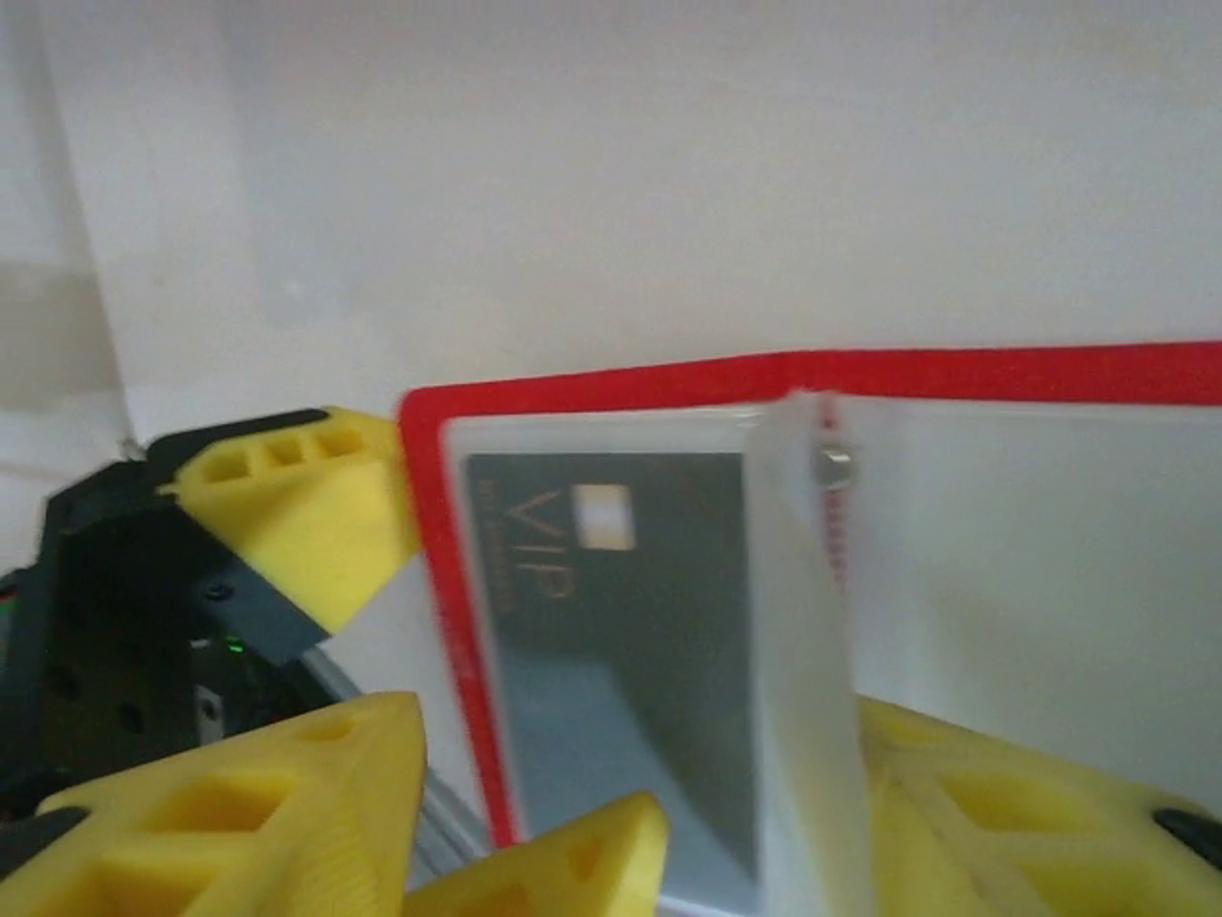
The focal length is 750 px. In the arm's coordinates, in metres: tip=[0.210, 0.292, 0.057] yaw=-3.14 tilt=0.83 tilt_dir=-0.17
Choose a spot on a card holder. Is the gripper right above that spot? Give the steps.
Card holder: at (631, 392)
Where the gripper would land: (727, 659)
Gap right in the picture ≈ -0.041 m
Gap up in the picture ≈ 0.028 m
Picture right, in the arm's axes = (cos(yaw), sin(yaw)) = (cos(-3.14), sin(-3.14)) = (-1.000, -0.002)
Picture up, in the arm's axes = (-sin(yaw), cos(yaw)) = (0.002, -1.000)
Move = gap right · picture right + gap up · picture up = -0.041 · (-1.000, -0.002) + 0.028 · (0.002, -1.000) = (0.041, -0.028) m
Goal = tip + move = (0.210, 0.292) + (0.041, -0.028) = (0.251, 0.264) m
Distance to move = √(0.041² + (-0.028)²) = 0.050 m
Lined up (within 0.02 m)? 0.050 ≥ 0.02, so no
